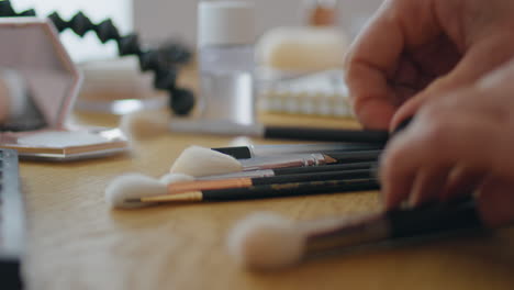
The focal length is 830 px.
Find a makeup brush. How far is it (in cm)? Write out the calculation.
Pixel: (234, 129)
Endpoints: (120, 124), (388, 135)
Apparent span = √((388 - 120)² + (135 - 124)²) = 268 px
True span ≈ 15.8 cm
Distance = focal length · true span / apparent span = 830 · 15.8 / 268 = 48.9 cm
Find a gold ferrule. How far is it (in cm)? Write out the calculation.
Pixel: (209, 185)
Endpoints: (168, 188), (250, 181)
Apparent span = √((250 - 168)² + (188 - 181)²) = 82 px
True span ≈ 4.1 cm
Distance = focal length · true span / apparent span = 830 · 4.1 / 82 = 41.5 cm
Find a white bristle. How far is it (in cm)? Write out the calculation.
Pixel: (266, 242)
Endpoints: (227, 241), (304, 243)
Apparent span = √((304 - 227)² + (243 - 241)²) = 77 px
True span ≈ 3.1 cm
Distance = focal length · true span / apparent span = 830 · 3.1 / 77 = 33.4 cm
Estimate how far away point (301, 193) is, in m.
0.427
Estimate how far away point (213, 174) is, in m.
0.435
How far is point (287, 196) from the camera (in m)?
0.425
